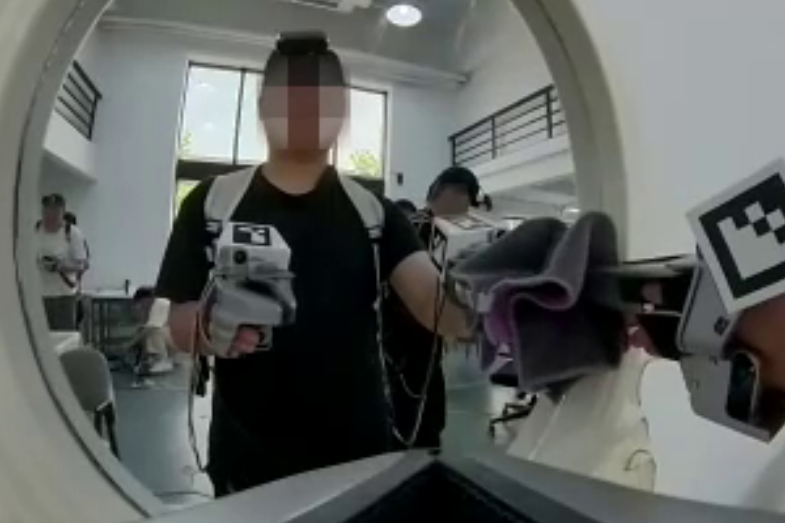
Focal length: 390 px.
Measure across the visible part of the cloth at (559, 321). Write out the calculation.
Actual size ≈ 14.5 cm
Opposite edges: (528, 221), (578, 378)
Size in the image = √((578 − 528)² + (378 − 221)²) = 165 px
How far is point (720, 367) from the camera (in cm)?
21.2
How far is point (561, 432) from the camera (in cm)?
33.1
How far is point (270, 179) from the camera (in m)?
0.785
